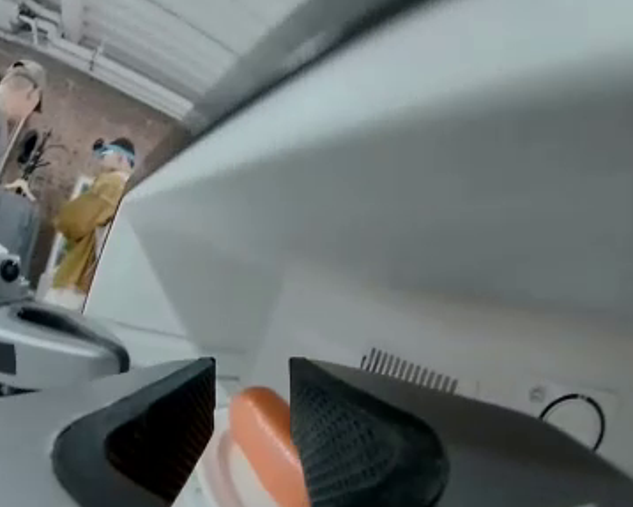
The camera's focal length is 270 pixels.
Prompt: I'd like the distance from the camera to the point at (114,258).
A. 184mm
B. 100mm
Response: A.

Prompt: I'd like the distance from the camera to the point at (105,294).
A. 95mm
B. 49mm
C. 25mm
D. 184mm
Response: D.

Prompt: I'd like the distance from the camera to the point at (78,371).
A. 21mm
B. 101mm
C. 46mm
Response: B.

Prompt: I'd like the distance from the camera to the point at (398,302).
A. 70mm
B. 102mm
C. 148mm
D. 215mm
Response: D.

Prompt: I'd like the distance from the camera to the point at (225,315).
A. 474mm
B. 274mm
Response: B.

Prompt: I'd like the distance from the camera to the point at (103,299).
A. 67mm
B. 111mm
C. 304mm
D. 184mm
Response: D.

